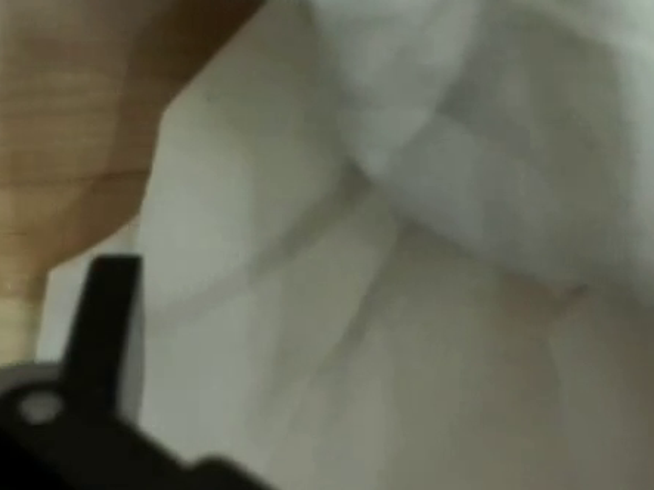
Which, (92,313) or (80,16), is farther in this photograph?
(80,16)

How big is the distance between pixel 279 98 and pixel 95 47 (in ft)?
0.141

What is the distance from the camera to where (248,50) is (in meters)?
0.222

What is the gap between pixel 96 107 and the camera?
23.6 centimetres

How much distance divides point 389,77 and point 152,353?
0.103 meters

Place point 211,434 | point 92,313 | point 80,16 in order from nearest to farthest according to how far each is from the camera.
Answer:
point 92,313 < point 80,16 < point 211,434

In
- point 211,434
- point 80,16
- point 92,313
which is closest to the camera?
point 92,313

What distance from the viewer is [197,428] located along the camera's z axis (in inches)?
9.80

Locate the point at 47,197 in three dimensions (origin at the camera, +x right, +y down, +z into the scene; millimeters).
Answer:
(-63, -11, 240)

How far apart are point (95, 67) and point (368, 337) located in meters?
0.085

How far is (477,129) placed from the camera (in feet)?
0.543

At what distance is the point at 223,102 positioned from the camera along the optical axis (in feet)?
0.738

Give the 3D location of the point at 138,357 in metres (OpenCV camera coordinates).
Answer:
(-0.025, 0.015, 0.140)

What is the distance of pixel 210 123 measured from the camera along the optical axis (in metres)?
0.226

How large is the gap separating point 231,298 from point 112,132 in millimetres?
46

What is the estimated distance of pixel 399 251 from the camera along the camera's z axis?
238 millimetres

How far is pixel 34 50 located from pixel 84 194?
0.034 meters

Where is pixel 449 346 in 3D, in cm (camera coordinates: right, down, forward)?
(2.6, 2.1, 23.6)

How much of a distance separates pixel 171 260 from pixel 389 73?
0.088 meters

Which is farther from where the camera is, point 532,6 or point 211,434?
point 211,434

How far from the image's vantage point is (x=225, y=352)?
24.4cm

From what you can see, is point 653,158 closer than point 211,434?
Yes

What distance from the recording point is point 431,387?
239mm
